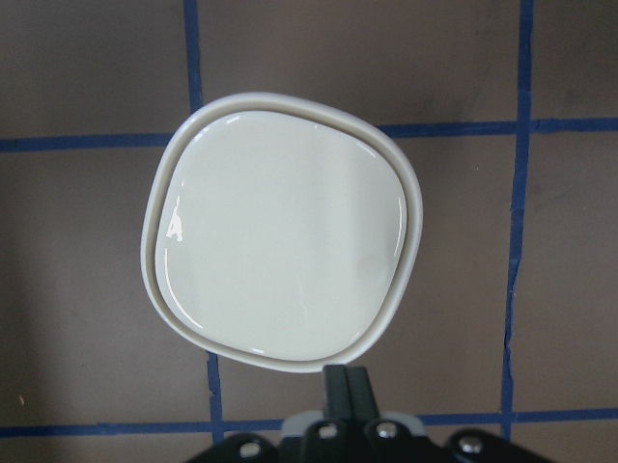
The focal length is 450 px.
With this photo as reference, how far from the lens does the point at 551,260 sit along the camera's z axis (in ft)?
1.160

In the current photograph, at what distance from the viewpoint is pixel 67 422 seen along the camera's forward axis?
0.378 metres

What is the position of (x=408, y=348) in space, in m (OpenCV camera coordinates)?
(0.077, 0.099, 0.366)

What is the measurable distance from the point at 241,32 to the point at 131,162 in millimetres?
127

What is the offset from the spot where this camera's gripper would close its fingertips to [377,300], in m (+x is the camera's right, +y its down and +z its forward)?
(0.020, -0.025, 0.058)

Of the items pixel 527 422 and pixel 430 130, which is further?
pixel 527 422

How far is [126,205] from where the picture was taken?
0.344 m

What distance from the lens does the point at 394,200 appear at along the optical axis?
208 millimetres

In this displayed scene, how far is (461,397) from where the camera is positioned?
14.72 inches

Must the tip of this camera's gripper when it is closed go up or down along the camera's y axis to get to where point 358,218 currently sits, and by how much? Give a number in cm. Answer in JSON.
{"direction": "up", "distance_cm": 6.5}

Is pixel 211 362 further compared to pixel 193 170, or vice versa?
pixel 211 362

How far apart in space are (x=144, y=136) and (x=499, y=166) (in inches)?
10.62

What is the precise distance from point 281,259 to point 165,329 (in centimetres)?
19.6

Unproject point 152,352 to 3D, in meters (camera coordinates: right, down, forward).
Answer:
(-0.134, 0.102, 0.366)

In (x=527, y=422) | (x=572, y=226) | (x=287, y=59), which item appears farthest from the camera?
(x=527, y=422)

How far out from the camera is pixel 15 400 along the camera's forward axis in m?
0.374

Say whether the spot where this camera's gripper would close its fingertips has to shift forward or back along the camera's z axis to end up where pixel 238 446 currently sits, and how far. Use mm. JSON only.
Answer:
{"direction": "back", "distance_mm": 55}

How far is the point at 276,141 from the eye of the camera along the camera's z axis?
20.1 centimetres

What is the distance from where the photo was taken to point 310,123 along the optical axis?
20.0 centimetres

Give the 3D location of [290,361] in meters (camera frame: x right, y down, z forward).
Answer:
(-0.012, 0.067, 0.224)

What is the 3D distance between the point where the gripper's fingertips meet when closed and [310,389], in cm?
22.6

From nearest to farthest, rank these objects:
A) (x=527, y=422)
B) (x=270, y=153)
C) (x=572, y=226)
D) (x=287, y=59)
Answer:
1. (x=270, y=153)
2. (x=287, y=59)
3. (x=572, y=226)
4. (x=527, y=422)

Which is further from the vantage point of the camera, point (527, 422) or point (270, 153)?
point (527, 422)

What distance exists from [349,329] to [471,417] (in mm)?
224

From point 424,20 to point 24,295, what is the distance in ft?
1.230

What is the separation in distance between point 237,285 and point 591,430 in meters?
0.352

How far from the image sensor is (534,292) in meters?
0.358
